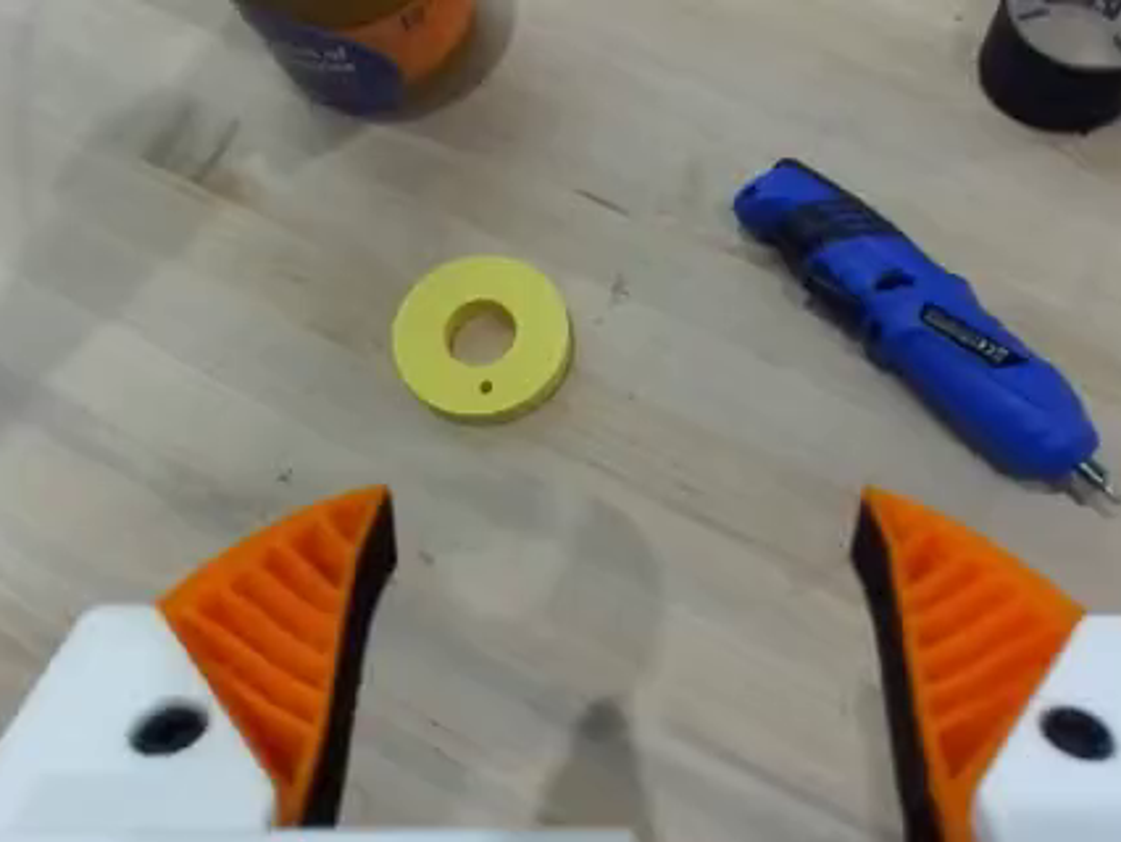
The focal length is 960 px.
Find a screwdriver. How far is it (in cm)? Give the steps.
Position in the image: (1003, 398)
Edge pixels: (759, 179), (1120, 498)
Apparent span = sqrt((1120 - 759)**2 + (498 - 179)**2) = 482 px
Real span ~ 22.8 cm
Depth = focal length * real span / apparent span = 960 * 22.8 / 482 = 45.4 cm
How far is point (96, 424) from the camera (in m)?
0.50
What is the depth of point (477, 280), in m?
0.49
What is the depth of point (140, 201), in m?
0.54
